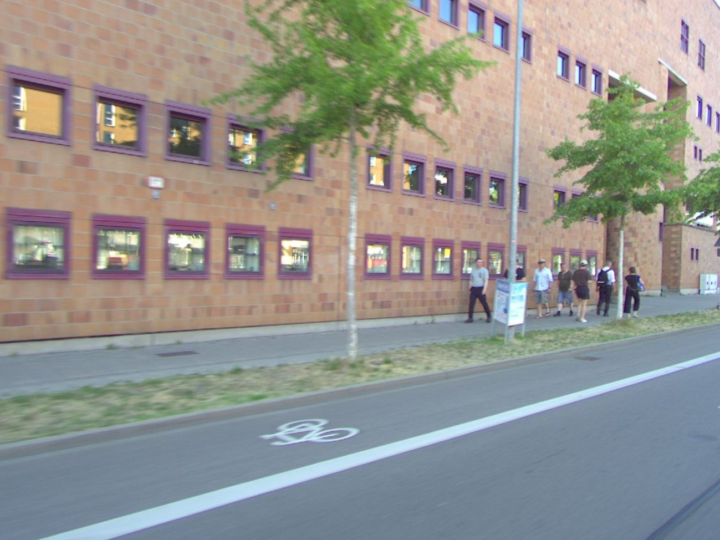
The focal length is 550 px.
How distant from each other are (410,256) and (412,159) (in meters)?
2.35

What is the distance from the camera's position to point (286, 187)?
11.1m

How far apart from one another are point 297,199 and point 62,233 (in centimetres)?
459

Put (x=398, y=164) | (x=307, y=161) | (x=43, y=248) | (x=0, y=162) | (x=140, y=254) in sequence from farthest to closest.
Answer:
(x=398, y=164)
(x=307, y=161)
(x=140, y=254)
(x=43, y=248)
(x=0, y=162)

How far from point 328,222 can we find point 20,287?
601 cm

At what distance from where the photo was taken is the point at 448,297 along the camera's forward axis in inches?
581

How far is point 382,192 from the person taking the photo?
1299 centimetres

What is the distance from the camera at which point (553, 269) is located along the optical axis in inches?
656

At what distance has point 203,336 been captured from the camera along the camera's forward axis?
9.94 m

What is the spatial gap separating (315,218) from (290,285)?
149cm

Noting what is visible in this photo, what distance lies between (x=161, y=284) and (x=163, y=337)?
2.96 ft

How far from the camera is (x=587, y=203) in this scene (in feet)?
46.7

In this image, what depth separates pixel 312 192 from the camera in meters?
11.6

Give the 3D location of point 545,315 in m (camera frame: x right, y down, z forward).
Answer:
(5.48, 1.30, 16.63)

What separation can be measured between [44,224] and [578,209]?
1416 cm

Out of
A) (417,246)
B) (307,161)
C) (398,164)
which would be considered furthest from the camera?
(417,246)

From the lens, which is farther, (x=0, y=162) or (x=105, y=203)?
(x=105, y=203)

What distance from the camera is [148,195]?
9190 mm

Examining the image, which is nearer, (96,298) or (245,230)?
(96,298)

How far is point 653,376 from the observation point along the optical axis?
28.1 feet

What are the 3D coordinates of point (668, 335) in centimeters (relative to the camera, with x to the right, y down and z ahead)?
(780, 161, 1443)

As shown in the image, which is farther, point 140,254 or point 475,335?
point 475,335

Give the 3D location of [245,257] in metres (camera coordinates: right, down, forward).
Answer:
(-2.32, -0.25, 11.06)
